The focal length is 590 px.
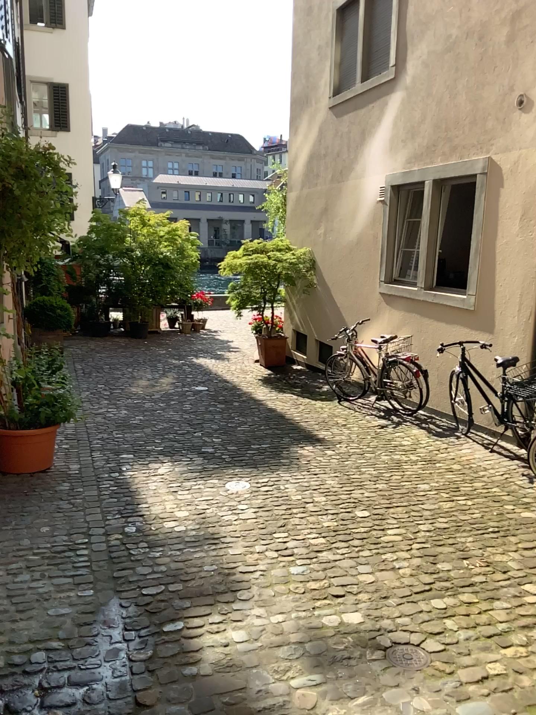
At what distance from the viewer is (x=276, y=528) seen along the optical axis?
12.4 feet

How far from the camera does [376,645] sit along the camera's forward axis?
103 inches

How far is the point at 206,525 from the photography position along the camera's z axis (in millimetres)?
3799

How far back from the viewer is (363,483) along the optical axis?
4.60 meters

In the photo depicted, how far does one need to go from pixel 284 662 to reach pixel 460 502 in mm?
2192

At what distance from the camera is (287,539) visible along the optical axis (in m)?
3.63

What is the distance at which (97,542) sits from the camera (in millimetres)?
3512

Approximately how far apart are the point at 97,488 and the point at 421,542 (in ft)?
7.52

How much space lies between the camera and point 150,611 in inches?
111

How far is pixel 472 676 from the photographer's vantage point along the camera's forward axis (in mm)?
2402

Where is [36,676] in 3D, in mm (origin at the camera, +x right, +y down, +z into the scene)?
(-921, 1267, 2352)

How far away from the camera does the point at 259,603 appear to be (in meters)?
2.91

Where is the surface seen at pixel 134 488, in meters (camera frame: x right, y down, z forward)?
(-0.99, 0.98, 4.35)

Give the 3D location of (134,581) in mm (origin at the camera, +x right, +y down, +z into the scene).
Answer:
(-702, 1171, 3090)

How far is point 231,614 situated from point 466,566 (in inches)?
53.7
